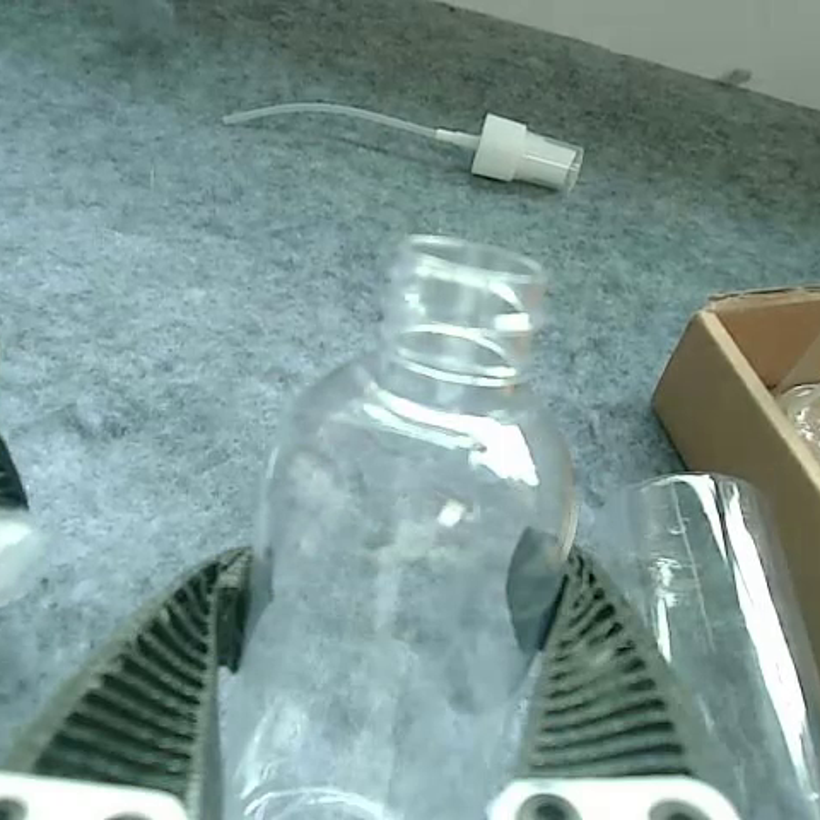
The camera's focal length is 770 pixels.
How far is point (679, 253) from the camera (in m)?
0.300
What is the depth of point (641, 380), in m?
0.257
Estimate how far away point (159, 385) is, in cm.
23.3
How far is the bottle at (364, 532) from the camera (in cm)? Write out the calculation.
Actual span ≈ 4.8 cm
Edges: (258, 515), (561, 566)
Apparent span = √((561 − 258)² + (566 − 515)²) = 307 px
Distance = focal length × actual span ÷ apparent span = 770 × 4.8 ÷ 307 = 12.0 cm
